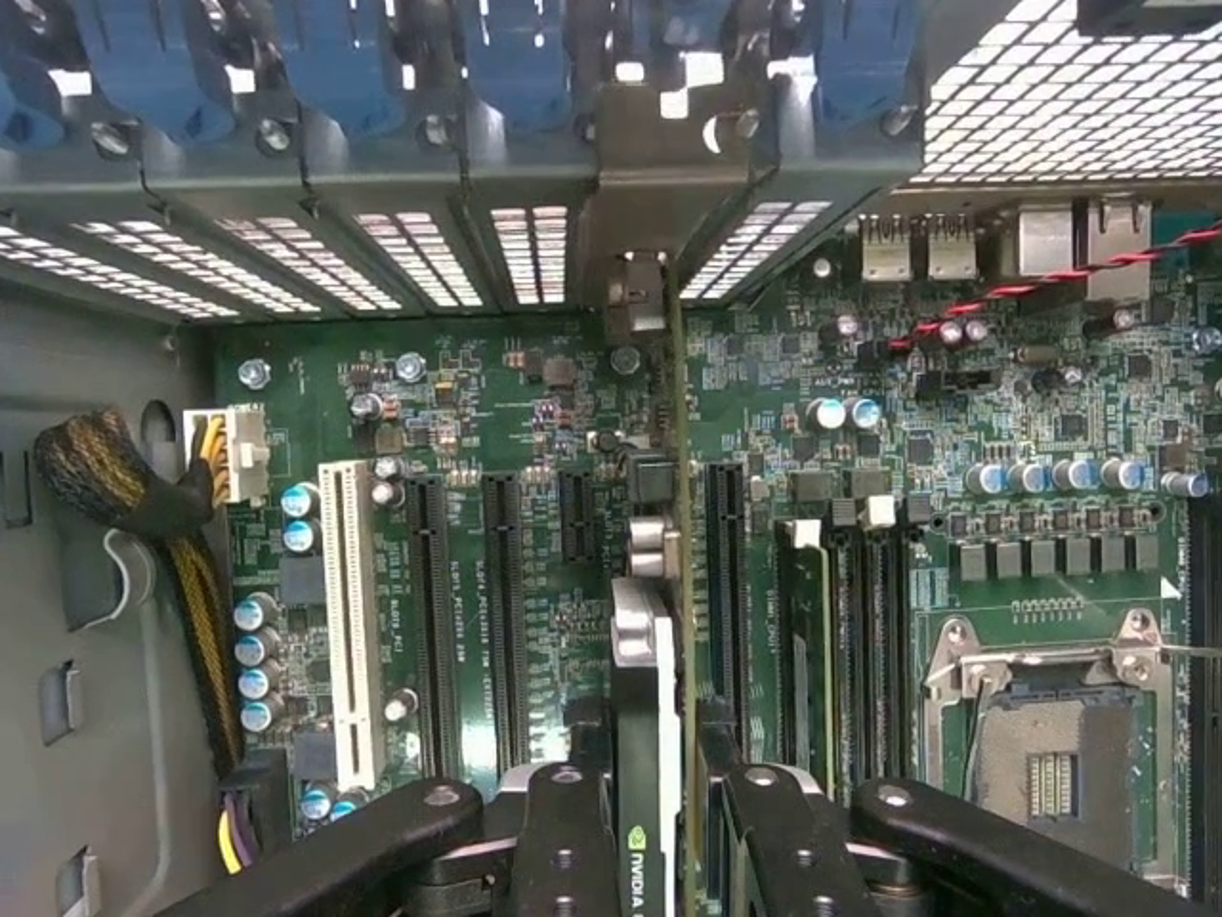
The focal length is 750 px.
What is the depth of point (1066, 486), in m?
0.212
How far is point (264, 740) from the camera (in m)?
0.205
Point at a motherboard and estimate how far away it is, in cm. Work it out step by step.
Pixel: (940, 543)
Endpoints: (229, 537), (1189, 575)
Apparent size = sqrt((1189 - 229)^2 + (575 - 537)^2) = 961 px
Physical size ≈ 27.7 cm
Distance = focal length * physical size / apparent size = 750 * 27.7 / 961 = 21.6 cm
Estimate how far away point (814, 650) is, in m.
0.209
